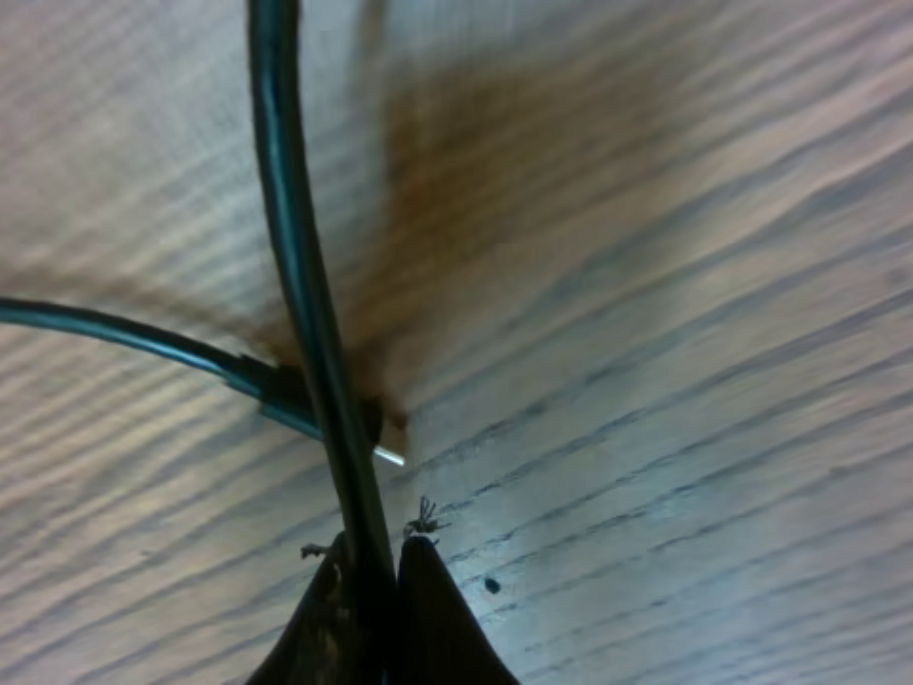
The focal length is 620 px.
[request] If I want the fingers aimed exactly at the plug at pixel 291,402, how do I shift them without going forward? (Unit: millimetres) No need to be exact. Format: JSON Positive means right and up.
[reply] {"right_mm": -20, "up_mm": 11}
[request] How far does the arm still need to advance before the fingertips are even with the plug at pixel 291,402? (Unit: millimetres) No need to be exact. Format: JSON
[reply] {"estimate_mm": 32}
